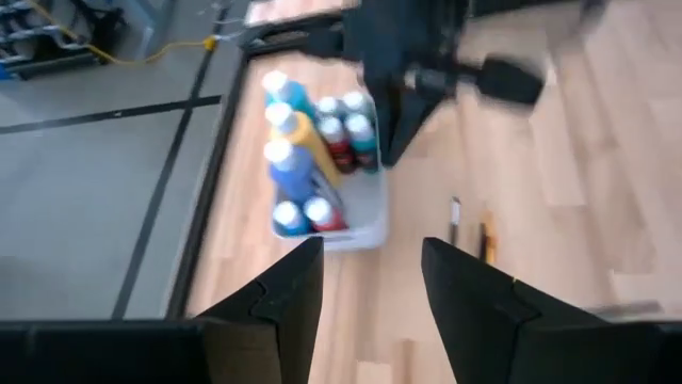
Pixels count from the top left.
Input: Compared with pixel (328,211), is pixel (418,145) farther from the camera?
Output: yes
Input: How far back from the lens is pixel (517,312) (cm)? Tell me briefly.
Output: Estimated at 6.1 cm.
Input: If I'm looking through this camera, how far away is pixel (642,196) (cm)? Answer in a sentence.
Output: The depth is 39.3 cm.
Input: Say which is nearer to the lens: pixel (399,241) or pixel (213,360). Answer in a sentence.
Output: Pretty sure it's pixel (213,360).
Input: What's the camera's distance to pixel (205,97) (cm)? Tell me briefly.
Output: 203.7 cm.
